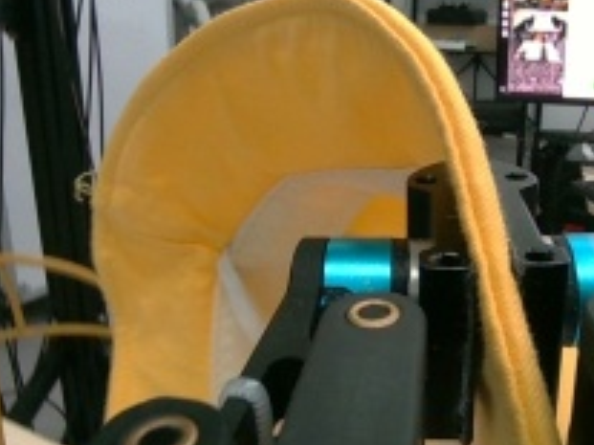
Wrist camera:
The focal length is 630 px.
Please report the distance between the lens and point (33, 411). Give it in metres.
1.374 m
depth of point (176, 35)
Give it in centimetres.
255.3 cm
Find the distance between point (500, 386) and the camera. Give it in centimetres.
7.6 cm
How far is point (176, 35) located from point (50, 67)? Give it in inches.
54.6 in
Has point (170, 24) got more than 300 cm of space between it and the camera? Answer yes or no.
no
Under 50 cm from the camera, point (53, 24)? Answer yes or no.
no
